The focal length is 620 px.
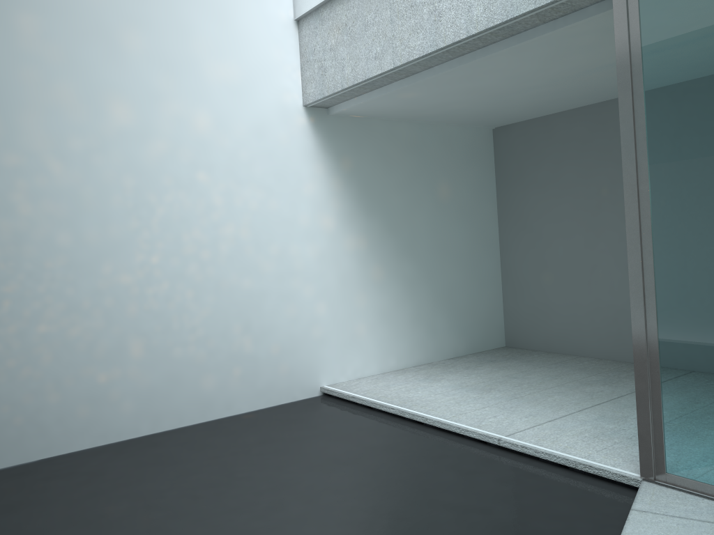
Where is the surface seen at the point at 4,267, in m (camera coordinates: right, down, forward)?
(-1.91, 0.12, 3.35)

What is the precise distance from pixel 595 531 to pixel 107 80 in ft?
11.3

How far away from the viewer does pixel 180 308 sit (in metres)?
3.91

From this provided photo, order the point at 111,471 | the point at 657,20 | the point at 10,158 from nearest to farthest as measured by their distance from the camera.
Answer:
the point at 657,20 < the point at 111,471 < the point at 10,158

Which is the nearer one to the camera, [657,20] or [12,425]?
[657,20]

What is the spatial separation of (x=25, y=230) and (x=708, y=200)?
10.9ft

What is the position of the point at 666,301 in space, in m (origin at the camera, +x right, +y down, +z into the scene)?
(1.21, 0.22, 2.41)

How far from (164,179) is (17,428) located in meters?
1.63

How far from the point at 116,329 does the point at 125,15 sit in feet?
6.25

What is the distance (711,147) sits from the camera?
2.25 m

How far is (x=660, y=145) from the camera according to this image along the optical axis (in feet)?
7.88

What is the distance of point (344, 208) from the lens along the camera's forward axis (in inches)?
184

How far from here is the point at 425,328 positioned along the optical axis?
511 centimetres

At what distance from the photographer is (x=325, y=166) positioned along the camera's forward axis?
15.0 feet

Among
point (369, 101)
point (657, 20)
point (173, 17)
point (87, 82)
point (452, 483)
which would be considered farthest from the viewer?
point (369, 101)

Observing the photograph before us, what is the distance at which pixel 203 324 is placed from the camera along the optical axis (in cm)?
399

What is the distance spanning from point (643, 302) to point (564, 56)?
1616mm

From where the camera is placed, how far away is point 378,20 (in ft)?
12.2

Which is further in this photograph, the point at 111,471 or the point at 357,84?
the point at 357,84

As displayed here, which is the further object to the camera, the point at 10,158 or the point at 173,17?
the point at 173,17

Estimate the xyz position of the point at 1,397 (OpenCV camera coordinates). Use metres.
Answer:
(-1.91, 0.82, 3.33)

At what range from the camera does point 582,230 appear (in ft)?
16.2

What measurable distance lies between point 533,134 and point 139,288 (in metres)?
3.44
